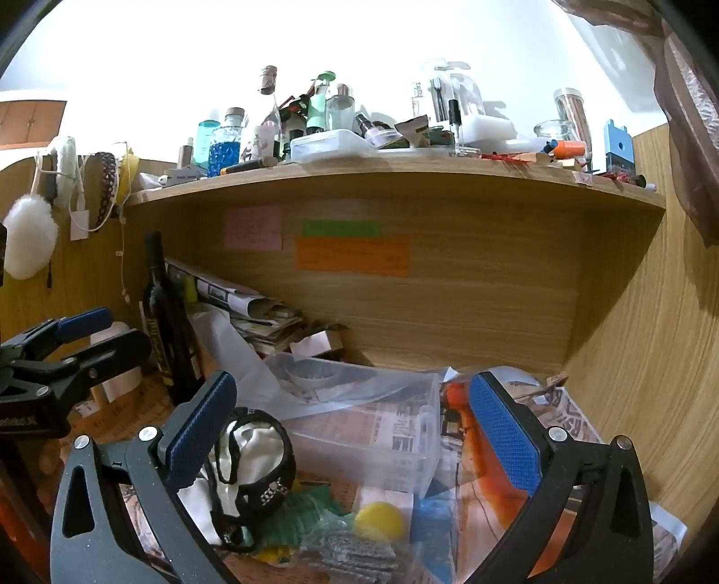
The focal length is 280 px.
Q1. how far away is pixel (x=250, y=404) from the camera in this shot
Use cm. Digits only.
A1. 39.3

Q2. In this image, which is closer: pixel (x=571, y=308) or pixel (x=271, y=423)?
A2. pixel (x=271, y=423)

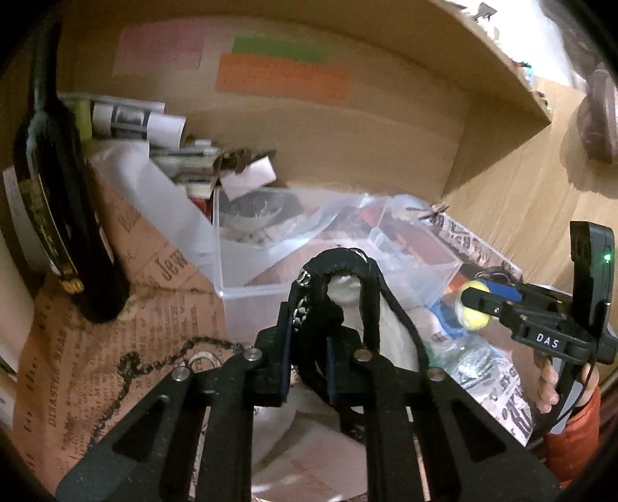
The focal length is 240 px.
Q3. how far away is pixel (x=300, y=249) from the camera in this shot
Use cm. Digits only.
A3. 32.0

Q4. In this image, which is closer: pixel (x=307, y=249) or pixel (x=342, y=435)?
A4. pixel (x=342, y=435)

